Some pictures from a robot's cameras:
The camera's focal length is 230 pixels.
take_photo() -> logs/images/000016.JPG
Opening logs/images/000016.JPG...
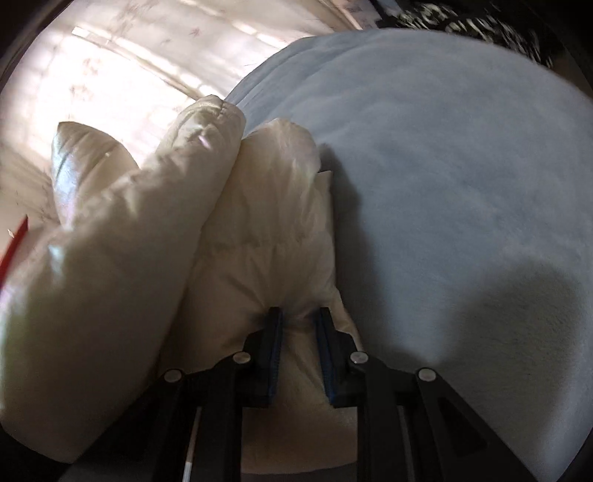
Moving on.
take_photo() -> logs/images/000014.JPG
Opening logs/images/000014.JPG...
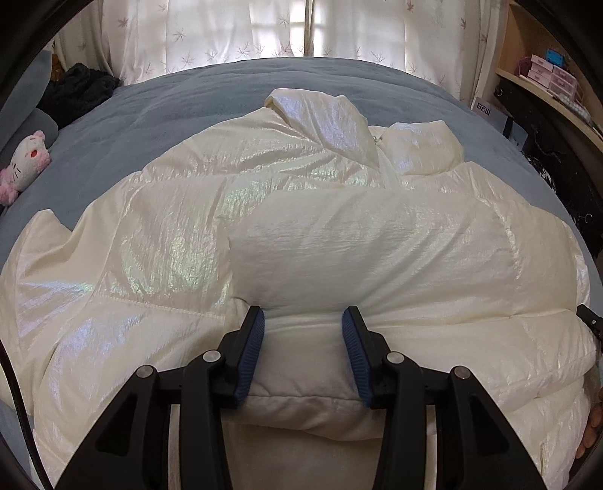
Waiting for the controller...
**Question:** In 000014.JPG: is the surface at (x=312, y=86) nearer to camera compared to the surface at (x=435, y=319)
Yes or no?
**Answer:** no

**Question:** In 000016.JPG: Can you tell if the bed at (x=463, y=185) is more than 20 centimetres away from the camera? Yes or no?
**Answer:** no

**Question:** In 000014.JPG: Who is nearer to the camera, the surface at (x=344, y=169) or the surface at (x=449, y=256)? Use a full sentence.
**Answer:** In the depth comparison of the surface at (x=344, y=169) and the surface at (x=449, y=256), the closer one is the surface at (x=449, y=256).

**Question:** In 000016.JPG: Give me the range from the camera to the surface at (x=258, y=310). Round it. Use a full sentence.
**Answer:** The surface at (x=258, y=310) has a depth from the camera of 12 centimetres.

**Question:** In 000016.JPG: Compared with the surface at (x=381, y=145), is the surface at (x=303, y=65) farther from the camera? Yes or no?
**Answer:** yes

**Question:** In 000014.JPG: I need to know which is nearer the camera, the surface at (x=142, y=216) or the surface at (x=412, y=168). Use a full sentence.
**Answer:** Between the surface at (x=142, y=216) and the surface at (x=412, y=168), the lens is nearest to the surface at (x=142, y=216).

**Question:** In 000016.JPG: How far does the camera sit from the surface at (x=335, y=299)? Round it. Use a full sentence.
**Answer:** From the lens, the surface at (x=335, y=299) is about 13 centimetres away.

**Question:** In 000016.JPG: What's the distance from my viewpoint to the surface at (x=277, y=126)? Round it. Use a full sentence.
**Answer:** The depth of the surface at (x=277, y=126) is 17 centimetres.

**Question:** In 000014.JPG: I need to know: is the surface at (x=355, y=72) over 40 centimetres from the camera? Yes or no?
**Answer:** yes

